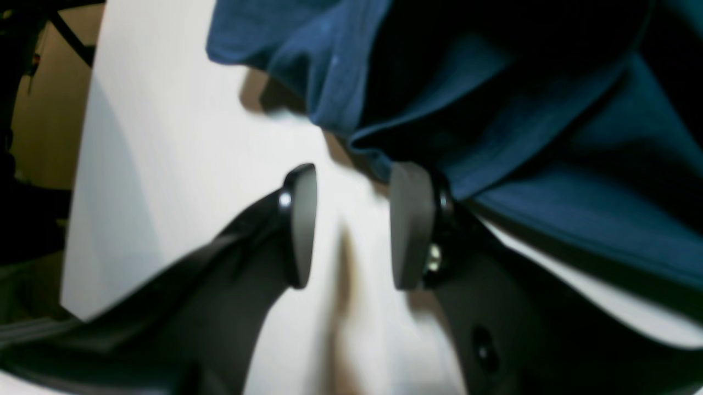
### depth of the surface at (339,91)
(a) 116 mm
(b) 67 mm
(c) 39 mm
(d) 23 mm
(a) 116 mm

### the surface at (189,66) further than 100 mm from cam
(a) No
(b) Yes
(b) Yes

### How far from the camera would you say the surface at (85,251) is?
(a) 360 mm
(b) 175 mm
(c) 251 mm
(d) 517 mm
(c) 251 mm

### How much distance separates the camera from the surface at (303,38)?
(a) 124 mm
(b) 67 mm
(a) 124 mm

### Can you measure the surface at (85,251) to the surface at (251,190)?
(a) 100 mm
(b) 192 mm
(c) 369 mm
(b) 192 mm

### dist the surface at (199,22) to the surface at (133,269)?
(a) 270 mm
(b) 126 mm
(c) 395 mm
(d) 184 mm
(d) 184 mm

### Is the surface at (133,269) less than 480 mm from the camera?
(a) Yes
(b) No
(a) Yes

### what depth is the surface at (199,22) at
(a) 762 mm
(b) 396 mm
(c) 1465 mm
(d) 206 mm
(d) 206 mm

